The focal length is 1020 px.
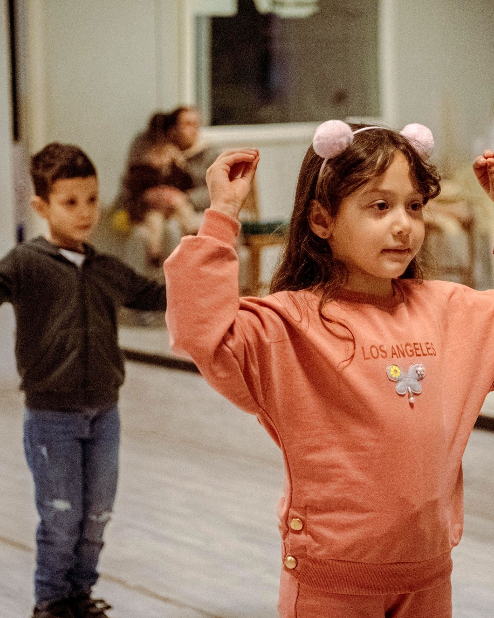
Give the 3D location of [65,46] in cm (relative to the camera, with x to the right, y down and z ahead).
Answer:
(-102, -148, 582)

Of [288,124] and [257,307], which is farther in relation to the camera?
[288,124]

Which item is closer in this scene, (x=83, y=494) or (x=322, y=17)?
(x=83, y=494)

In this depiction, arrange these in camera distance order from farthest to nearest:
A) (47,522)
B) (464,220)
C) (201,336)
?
1. (464,220)
2. (47,522)
3. (201,336)

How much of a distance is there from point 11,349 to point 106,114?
5.53 feet

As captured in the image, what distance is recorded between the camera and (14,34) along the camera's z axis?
208 inches

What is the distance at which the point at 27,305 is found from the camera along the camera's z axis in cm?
251

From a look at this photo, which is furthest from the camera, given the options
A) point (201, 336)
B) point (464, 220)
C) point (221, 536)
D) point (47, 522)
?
point (464, 220)

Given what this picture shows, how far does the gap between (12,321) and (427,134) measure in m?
3.96

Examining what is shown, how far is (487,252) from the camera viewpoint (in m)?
4.68

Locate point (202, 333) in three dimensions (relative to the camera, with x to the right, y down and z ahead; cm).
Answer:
(-6, 3, 142)

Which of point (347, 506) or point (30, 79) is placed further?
point (30, 79)

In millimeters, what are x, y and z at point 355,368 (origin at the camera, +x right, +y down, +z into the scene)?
(160, 88, 1500)

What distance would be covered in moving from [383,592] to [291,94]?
4.45 meters

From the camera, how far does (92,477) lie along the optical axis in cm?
251

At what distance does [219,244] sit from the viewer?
1.44 metres

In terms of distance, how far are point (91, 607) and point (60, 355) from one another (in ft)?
2.11

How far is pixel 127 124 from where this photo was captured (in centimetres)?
624

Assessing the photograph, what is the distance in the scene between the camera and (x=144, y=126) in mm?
6248

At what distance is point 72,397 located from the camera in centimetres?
246

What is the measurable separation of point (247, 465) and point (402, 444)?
100.0 inches

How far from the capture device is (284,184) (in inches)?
216

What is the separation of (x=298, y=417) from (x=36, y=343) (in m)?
1.16
